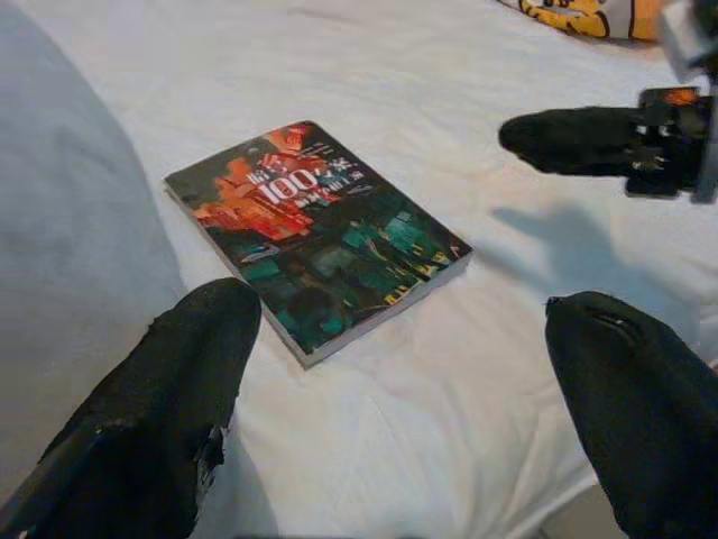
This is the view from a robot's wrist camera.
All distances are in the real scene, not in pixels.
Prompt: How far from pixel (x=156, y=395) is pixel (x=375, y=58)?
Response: 0.573 meters

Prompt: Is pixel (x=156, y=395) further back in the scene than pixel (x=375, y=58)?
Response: No

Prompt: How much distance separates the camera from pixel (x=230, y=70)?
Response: 0.507 meters

